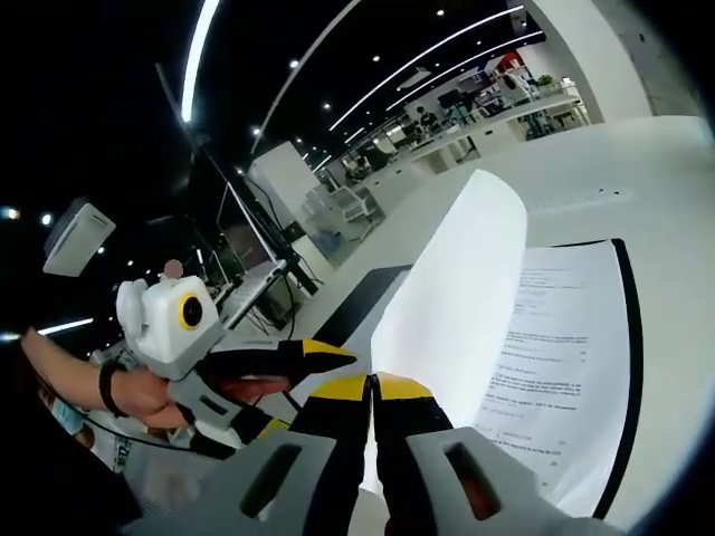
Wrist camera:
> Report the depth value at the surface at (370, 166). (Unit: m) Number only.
4.49
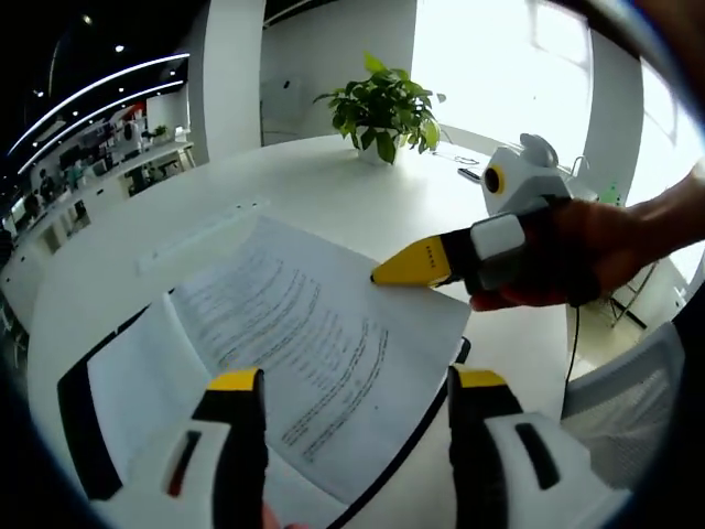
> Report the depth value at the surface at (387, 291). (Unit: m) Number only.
0.16
